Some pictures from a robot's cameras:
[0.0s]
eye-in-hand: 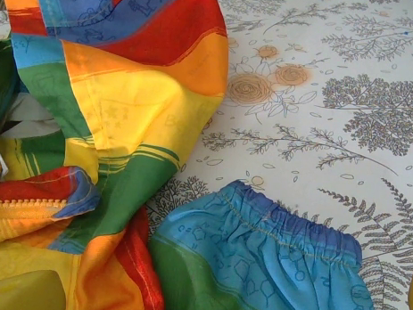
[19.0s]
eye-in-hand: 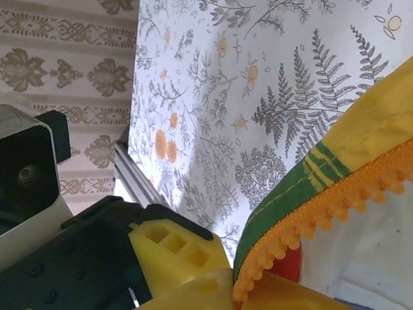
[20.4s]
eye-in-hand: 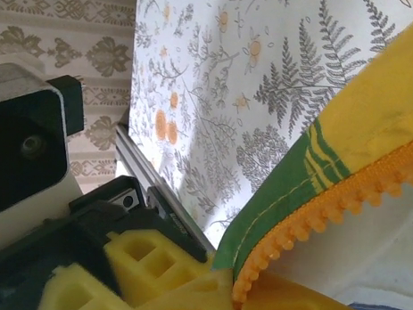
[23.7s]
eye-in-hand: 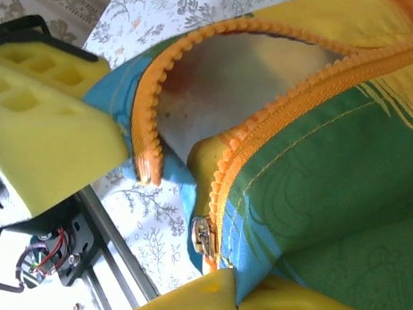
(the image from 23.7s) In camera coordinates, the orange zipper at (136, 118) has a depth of 97mm.
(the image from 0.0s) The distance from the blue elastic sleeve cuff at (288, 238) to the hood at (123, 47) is 196mm.
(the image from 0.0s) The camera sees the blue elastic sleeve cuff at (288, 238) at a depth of 182mm.
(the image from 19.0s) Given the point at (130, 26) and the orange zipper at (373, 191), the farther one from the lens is the point at (130, 26).
